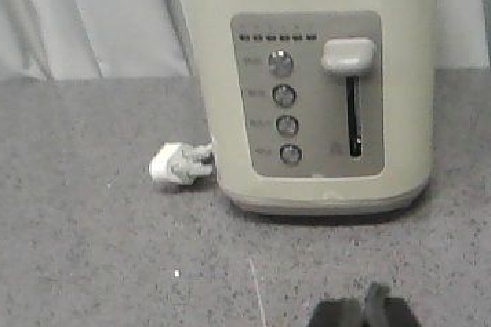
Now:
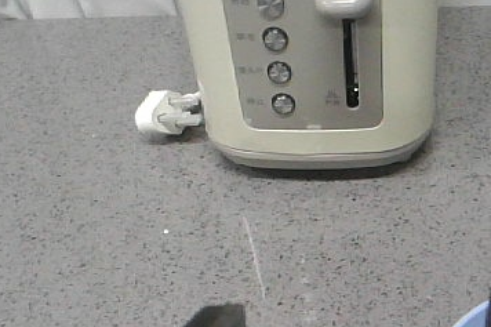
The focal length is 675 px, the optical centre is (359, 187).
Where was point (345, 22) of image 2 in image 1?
[349, 80]
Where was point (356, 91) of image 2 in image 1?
[359, 143]
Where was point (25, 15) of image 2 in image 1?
[46, 76]
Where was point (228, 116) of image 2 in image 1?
[238, 166]
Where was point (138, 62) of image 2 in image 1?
[153, 119]
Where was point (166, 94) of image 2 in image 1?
[179, 146]
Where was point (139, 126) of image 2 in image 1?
[153, 176]
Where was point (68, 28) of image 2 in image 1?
[87, 87]
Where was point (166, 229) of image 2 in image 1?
[176, 271]
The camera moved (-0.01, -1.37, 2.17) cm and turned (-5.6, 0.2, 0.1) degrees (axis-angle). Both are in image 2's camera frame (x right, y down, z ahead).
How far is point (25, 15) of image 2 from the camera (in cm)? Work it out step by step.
In image 1: (46, 76)
Lens distortion: small
Corrected for the turn = (46, 76) rotated by (5.6, -0.2, -0.1) degrees = (36, 7)
Disparity in x = 36 − 25 = 11 px
Pixels from centre = 36 − 359 = -323 px
Depth = (focal length × move right − pixels from centre × move ahead) / disparity = (675 × (-0.01) − (-323) × 2.17) / 11 = (-6.75 − (-700.91)) / 11 = 694.16 / 11 = 63.1 cm
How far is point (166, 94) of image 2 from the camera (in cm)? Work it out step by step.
In image 1: (179, 146)
Lens distortion: small
Corrected for the turn = (179, 146) rotated by (5.6, -0.2, -0.1) degrees = (174, 79)
Disparity in y = 79 − 94 = -15 px
Pixels from centre = 79 − 187 = -108 px
Depth = (focal length × move down − pixels from centre × move ahead) / disparity = (675 × (-1.37) − (-108) × 2.17) / (-15) = (-924.75 − (-234.36)) / (-15) = -690.39 / (-15) = 46.0 cm
